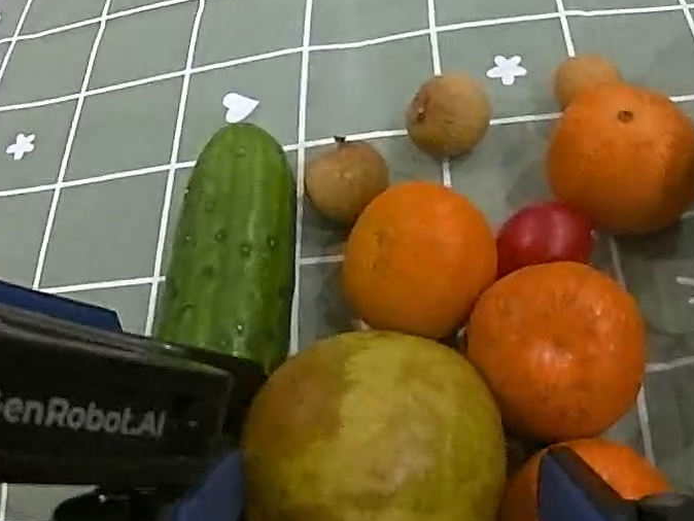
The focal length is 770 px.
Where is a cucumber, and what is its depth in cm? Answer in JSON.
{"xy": [228, 292], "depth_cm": 20.2}
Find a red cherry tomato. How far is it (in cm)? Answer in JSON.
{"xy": [548, 232], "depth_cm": 21.0}
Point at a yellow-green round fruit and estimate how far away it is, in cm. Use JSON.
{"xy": [371, 446], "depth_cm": 14.3}
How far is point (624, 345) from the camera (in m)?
0.178
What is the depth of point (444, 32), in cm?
28.2
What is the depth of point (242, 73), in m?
0.289
